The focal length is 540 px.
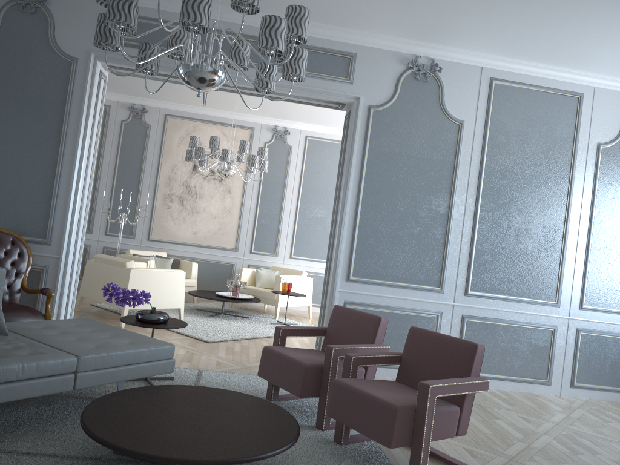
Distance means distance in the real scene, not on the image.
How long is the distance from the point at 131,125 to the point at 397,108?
15.3 feet

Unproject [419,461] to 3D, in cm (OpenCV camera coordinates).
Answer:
(48, 103, 233)

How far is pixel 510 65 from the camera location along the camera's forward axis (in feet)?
14.8

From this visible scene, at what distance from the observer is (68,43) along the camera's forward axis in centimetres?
409

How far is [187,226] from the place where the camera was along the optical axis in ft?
25.4

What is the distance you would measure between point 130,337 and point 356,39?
2895mm

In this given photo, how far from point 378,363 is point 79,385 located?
1476mm

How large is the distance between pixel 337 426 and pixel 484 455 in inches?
32.9

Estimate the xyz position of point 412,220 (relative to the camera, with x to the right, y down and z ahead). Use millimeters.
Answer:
(836, -25, 4401)

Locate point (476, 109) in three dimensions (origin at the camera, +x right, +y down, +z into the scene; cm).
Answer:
(140, -95, 450)

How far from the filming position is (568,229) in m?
4.57

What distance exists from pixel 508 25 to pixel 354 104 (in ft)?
4.16

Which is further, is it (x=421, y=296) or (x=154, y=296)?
(x=154, y=296)

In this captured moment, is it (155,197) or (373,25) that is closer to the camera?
(373,25)

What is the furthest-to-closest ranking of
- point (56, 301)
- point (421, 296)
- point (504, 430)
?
point (421, 296)
point (56, 301)
point (504, 430)

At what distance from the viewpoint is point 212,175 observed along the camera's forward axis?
7.81 metres

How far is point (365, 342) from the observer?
3227 mm

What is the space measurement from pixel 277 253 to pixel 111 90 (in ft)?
10.7

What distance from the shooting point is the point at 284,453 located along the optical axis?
2521 mm

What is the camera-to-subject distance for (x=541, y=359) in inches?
178

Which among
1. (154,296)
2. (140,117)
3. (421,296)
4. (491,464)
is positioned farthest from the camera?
(140,117)

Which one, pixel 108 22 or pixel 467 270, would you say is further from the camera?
pixel 467 270

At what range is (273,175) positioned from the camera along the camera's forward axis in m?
7.92
